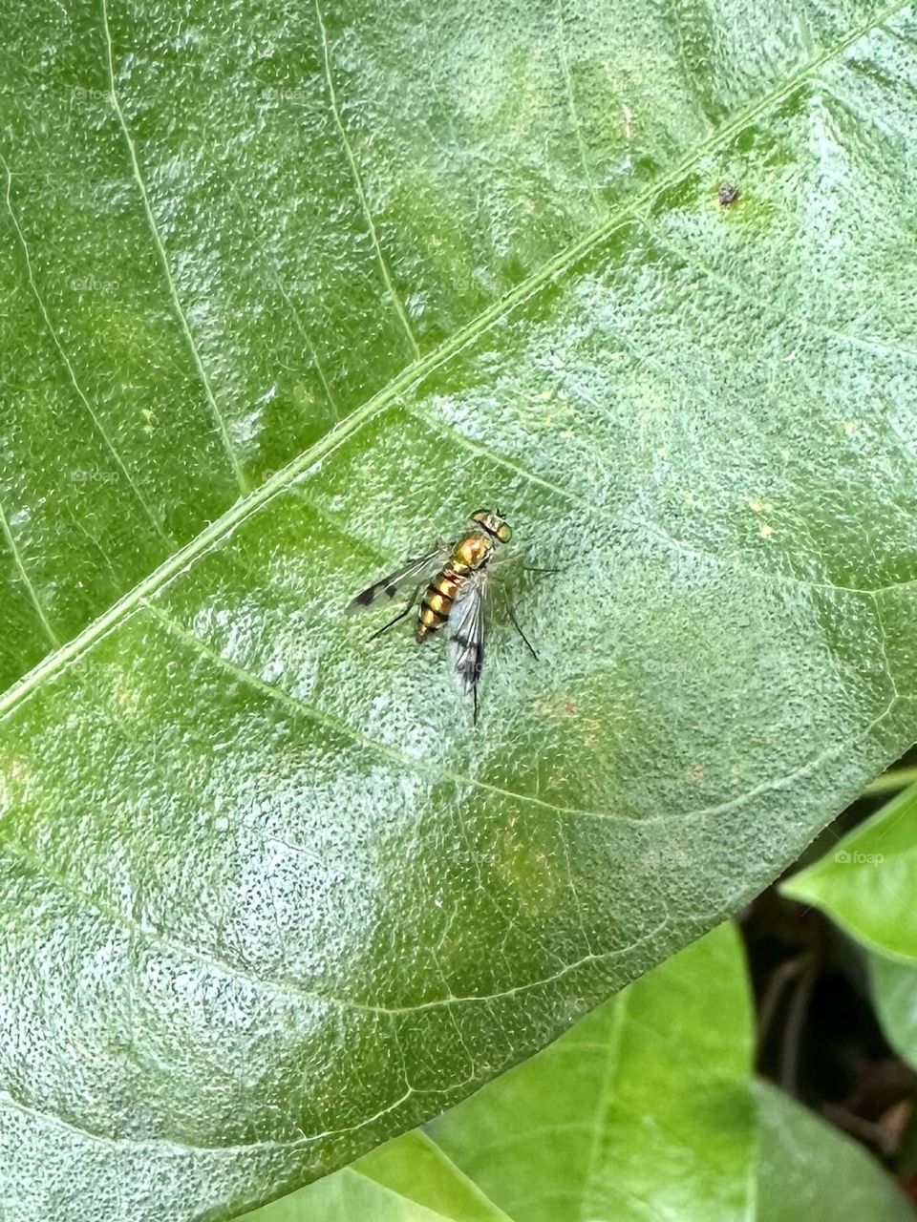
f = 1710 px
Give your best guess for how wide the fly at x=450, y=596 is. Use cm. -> 0.7 centimeters
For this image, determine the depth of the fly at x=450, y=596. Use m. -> 0.087 meters
